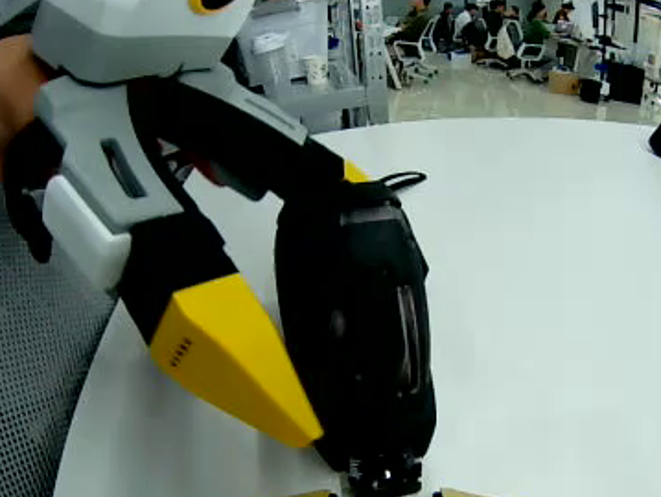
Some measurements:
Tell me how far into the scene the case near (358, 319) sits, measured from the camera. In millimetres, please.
Around 106 millimetres
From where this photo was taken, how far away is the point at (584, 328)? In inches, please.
Around 6.6 inches
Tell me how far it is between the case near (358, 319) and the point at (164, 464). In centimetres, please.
Around 11.5 centimetres
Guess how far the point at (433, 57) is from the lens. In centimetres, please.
Around 442.9 centimetres
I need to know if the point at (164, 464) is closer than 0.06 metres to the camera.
No
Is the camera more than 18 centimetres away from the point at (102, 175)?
No
